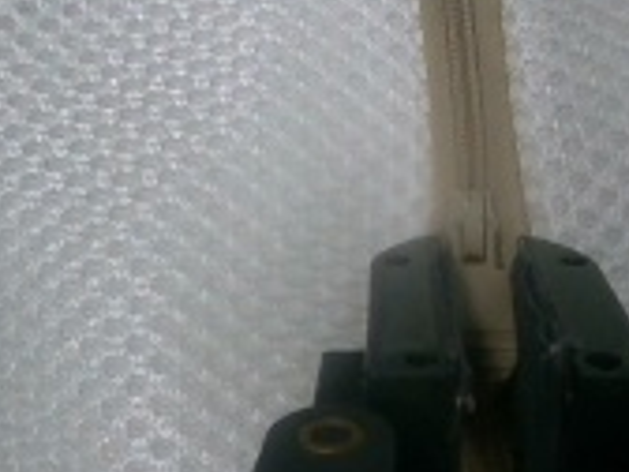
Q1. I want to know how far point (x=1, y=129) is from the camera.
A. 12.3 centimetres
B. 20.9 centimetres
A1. A

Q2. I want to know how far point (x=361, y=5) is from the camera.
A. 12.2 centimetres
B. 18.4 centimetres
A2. A

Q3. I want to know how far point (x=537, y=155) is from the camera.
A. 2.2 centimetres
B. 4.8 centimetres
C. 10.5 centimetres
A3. C

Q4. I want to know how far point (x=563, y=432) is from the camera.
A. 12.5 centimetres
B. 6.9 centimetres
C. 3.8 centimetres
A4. B

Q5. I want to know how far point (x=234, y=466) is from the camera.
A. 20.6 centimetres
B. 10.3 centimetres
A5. B

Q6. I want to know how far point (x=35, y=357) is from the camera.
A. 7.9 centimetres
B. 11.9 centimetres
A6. B

